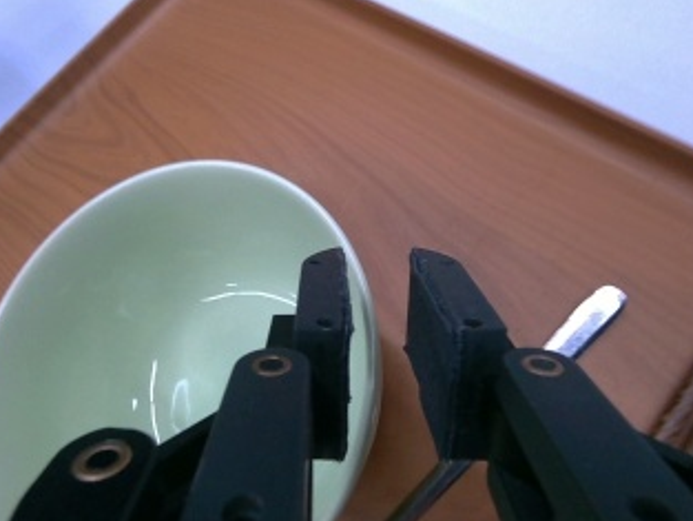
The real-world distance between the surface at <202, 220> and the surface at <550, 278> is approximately 4.7 inches.
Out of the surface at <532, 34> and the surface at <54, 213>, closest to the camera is the surface at <532, 34>.
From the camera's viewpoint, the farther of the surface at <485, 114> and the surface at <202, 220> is the surface at <485, 114>.
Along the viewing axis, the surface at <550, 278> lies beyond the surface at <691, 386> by 0.9 inches.
